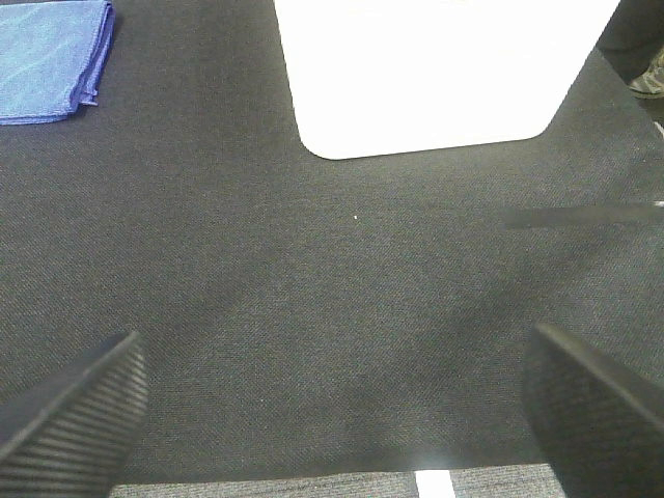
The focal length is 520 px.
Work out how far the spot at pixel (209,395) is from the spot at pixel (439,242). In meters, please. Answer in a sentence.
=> In the real scene, the spot at pixel (209,395) and the spot at pixel (439,242) are separated by 0.20 m, point to point.
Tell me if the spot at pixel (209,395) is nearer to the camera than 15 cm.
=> no
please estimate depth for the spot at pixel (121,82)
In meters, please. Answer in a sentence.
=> The camera sees the spot at pixel (121,82) at a depth of 0.50 m.
